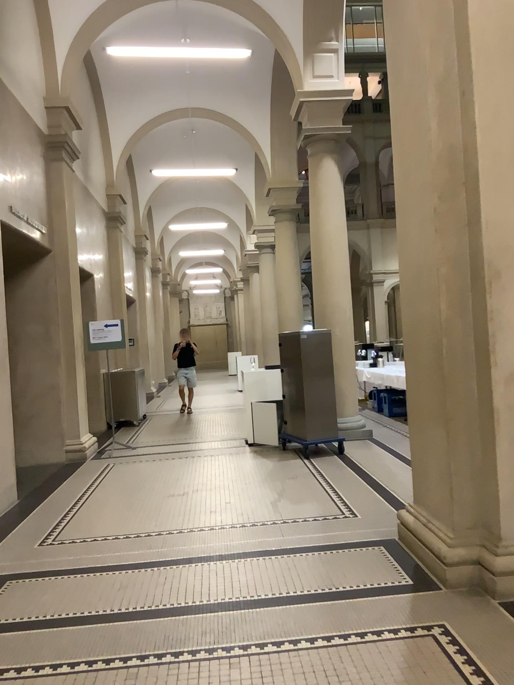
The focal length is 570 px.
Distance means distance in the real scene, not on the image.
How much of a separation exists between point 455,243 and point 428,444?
1196 millimetres

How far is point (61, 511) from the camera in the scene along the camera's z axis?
4848 millimetres

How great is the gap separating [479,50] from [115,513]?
4147mm

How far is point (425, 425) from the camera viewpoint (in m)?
3.44

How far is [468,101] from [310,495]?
3263 millimetres

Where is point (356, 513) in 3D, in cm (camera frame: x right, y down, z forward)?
(75, 133, 439)

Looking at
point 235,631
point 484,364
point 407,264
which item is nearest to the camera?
point 235,631

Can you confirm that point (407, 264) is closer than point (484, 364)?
No

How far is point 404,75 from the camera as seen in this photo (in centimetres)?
354

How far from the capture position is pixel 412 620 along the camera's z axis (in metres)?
2.75

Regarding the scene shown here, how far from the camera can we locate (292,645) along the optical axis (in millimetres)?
2629

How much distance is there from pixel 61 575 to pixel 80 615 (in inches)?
24.8

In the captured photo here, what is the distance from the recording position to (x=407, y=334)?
11.4ft

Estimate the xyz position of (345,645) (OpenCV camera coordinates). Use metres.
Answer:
(0.40, 1.39, 2.61)

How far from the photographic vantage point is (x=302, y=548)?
12.3ft

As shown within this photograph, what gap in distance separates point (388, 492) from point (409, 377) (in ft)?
5.74

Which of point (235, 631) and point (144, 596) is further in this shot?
point (144, 596)

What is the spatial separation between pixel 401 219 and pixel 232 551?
7.83ft

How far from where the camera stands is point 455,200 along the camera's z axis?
10.3 ft

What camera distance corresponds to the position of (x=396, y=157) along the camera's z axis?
3672 millimetres

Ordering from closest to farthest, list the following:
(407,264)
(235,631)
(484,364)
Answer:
(235,631) → (484,364) → (407,264)

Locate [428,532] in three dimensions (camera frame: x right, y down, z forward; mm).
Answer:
(1000, 1128, 3355)

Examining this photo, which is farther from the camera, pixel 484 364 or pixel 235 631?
pixel 484 364
